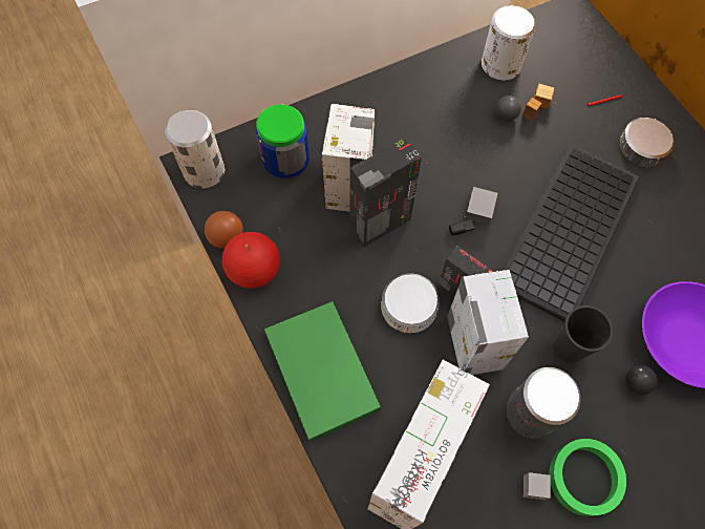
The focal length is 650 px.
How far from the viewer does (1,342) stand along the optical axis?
1.638 m

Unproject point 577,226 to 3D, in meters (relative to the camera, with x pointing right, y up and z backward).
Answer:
(0.360, 0.061, -1.014)

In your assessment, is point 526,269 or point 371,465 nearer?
point 371,465

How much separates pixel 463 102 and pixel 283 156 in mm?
350

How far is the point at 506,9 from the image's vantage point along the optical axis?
1081 millimetres

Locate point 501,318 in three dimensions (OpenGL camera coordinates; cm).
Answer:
(18.8, -6.8, -80.6)

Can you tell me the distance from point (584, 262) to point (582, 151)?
0.696 ft

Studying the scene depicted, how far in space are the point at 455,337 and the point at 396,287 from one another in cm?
11.4

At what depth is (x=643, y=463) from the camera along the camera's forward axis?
0.878 metres

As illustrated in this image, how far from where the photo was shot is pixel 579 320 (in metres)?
0.911

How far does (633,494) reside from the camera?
2.823 feet

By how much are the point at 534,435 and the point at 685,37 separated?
0.726 m

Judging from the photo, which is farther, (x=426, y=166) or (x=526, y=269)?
(x=426, y=166)

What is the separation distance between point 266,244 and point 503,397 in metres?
0.405

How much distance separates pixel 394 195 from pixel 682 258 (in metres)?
0.486

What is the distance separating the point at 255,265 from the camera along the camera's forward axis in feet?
3.042

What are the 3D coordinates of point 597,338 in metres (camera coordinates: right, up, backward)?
(0.348, -0.105, -0.899)

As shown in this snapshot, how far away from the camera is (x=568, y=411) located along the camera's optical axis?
79.9cm

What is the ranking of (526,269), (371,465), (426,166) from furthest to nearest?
(426,166)
(526,269)
(371,465)

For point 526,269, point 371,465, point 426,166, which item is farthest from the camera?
point 426,166

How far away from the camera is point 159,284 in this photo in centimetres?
170.2

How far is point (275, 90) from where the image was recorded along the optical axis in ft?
4.558
